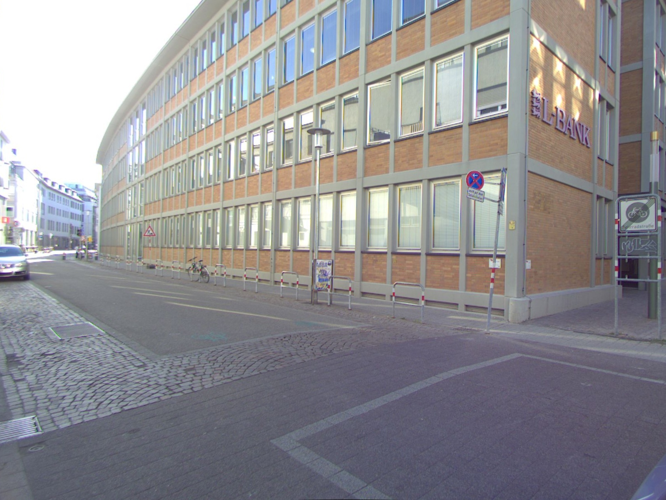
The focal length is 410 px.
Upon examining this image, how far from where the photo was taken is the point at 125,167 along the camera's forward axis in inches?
1544

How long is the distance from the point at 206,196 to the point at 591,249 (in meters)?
18.2

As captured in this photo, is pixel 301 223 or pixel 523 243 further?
pixel 301 223

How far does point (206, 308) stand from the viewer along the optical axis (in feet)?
31.4

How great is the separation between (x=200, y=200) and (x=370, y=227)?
13395mm

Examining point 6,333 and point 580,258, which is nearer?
point 6,333

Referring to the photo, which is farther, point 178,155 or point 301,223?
point 178,155

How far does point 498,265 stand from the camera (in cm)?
973

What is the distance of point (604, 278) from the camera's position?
44.3 ft

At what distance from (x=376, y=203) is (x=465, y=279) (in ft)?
12.7

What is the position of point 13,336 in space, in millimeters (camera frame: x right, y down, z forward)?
(-5383, 1390, 7224)

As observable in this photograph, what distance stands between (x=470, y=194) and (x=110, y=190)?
4859 cm

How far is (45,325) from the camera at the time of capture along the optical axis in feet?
26.4

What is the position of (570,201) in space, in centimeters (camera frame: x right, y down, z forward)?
(675, -133, 1145)

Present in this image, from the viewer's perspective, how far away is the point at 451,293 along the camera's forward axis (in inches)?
418

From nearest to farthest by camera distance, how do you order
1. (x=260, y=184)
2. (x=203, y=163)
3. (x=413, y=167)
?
1. (x=413, y=167)
2. (x=260, y=184)
3. (x=203, y=163)

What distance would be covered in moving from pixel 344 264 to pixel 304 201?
11.0 feet

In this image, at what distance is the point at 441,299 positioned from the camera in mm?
10914

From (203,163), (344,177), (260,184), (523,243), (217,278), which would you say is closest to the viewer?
(523,243)

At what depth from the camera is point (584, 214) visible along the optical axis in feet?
40.1

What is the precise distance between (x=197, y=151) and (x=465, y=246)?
18.1 metres

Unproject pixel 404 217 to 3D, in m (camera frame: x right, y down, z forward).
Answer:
(2.12, -0.93, 12.06)

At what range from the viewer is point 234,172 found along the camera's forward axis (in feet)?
65.6
